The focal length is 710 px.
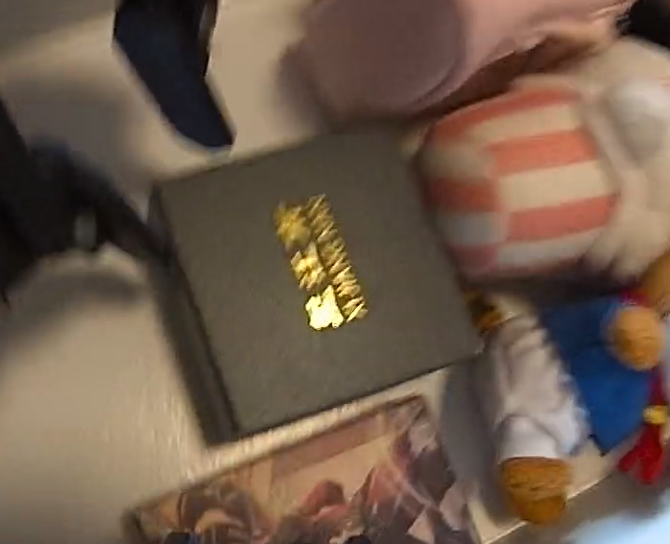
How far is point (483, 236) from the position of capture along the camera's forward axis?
18.6 centimetres

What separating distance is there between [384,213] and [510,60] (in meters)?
0.056

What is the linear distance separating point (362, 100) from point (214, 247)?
5.8 cm

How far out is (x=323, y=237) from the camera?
7.48 inches

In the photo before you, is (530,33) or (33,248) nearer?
(33,248)

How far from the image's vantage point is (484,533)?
20.8cm

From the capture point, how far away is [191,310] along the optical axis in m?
0.182

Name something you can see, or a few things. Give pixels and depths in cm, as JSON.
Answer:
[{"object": "illustrated card box", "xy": [313, 514], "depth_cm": 17.9}]

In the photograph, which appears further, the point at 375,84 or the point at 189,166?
the point at 189,166

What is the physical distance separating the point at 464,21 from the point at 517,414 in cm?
10.4

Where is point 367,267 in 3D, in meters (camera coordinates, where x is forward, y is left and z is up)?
(0.190, -0.008, 0.001)

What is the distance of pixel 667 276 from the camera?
18.4 cm

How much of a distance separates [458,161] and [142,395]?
0.109 metres

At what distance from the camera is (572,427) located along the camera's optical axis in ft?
0.602

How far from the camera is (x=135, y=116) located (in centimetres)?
21.8

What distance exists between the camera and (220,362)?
6.93 inches

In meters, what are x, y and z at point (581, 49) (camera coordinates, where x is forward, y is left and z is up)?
(0.194, -0.071, 0.066)

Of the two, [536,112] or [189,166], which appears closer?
[536,112]
